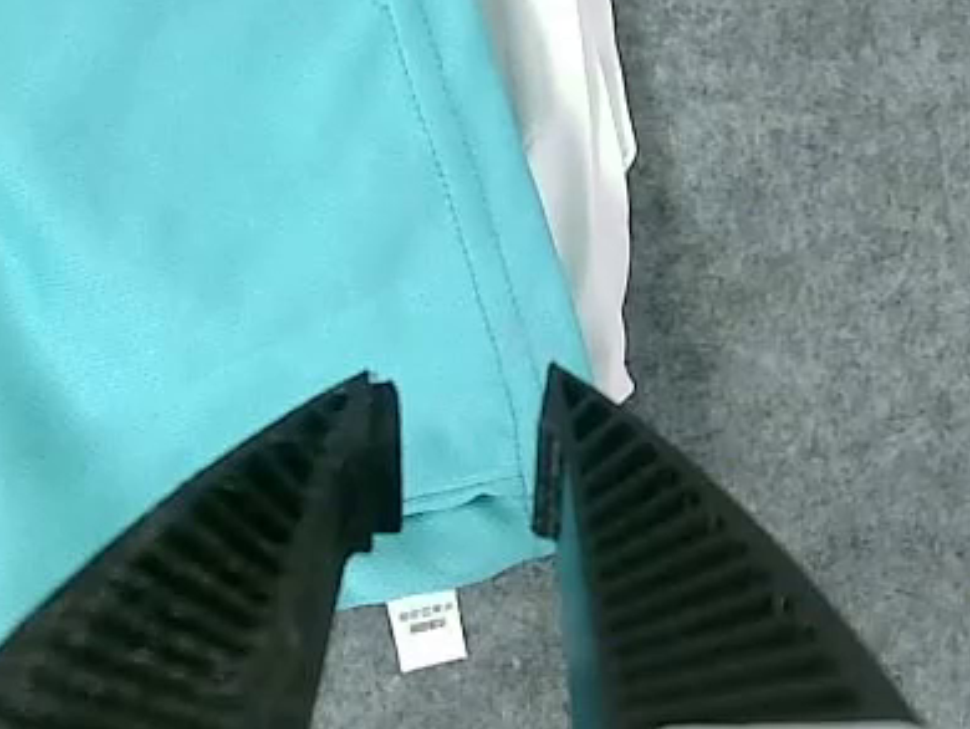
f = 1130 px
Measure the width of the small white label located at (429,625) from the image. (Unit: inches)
roughly 0.5 in

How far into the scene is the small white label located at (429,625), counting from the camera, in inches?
Roughly 8.7 in.

